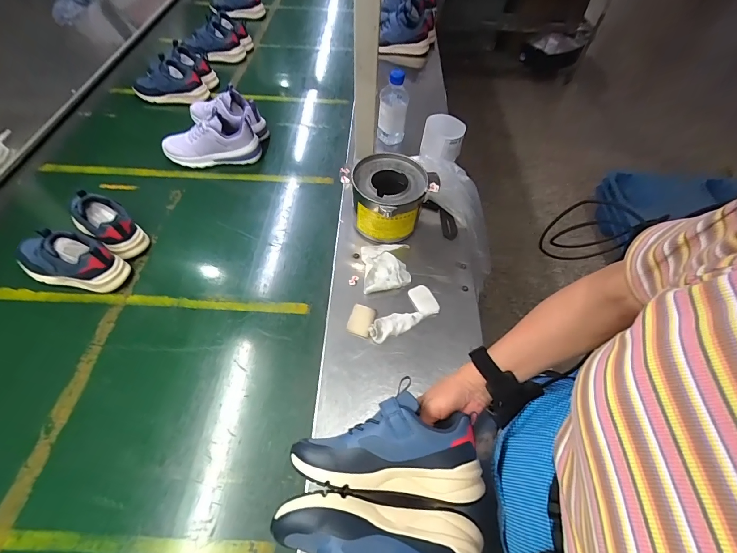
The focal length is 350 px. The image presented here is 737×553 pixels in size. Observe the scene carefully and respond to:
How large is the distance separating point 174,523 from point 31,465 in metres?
0.224

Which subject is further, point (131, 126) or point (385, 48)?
point (385, 48)

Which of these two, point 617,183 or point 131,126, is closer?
point 131,126

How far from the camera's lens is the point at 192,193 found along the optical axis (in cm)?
78.1

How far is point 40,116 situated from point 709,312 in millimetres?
1282

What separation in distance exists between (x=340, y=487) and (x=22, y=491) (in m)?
0.446

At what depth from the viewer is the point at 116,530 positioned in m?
0.440

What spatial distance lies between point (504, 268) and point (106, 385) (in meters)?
1.392

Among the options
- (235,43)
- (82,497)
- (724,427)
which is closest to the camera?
(724,427)

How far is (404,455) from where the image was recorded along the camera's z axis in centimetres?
36.6

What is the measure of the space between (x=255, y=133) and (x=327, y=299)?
0.482m

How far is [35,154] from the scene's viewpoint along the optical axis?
801 millimetres

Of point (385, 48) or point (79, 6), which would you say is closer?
point (385, 48)

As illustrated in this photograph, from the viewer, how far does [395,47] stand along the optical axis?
1116mm

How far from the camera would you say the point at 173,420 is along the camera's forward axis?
518 mm

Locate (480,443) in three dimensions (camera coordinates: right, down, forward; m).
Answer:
(0.168, 0.251, 0.522)

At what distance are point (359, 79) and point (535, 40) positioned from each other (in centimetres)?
235.2

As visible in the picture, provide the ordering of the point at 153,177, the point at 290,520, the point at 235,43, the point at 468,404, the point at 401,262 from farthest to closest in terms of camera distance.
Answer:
the point at 235,43 > the point at 153,177 > the point at 401,262 > the point at 468,404 > the point at 290,520

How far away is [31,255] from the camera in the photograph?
60.5 cm

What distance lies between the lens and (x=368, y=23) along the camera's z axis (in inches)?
20.22

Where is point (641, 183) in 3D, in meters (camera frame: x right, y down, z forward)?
(1.208, -0.411, 1.533)

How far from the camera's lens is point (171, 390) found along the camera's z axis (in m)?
0.542

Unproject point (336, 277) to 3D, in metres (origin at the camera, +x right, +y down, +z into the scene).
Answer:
(-0.059, 0.002, 0.635)
